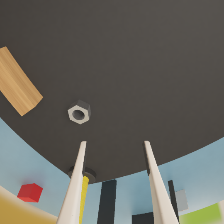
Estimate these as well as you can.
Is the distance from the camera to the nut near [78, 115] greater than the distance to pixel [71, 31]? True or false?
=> True
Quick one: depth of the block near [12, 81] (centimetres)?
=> Around 20.8 centimetres
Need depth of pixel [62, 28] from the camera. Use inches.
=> Around 7.5 inches
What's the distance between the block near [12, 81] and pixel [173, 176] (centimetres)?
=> Around 195.1 centimetres
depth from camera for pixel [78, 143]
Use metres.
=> Around 0.337 metres
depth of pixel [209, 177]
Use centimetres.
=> Around 169.1 centimetres
